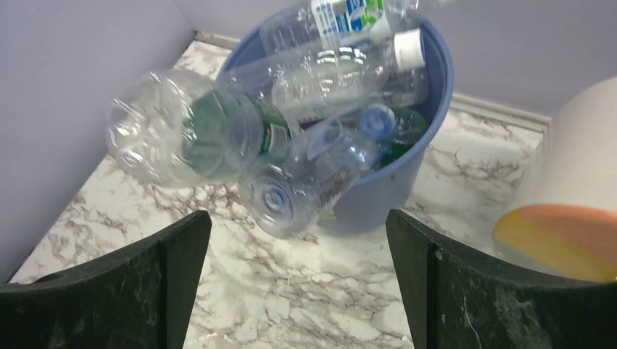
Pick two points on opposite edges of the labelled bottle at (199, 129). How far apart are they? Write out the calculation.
Real size ≈ 6.1 cm
Edge pixels: (175, 187), (219, 84)
Apparent size = √((219 - 175)² + (187 - 84)²) = 112 px
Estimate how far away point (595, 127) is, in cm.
29.7
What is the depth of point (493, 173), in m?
0.51
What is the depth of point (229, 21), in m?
0.75
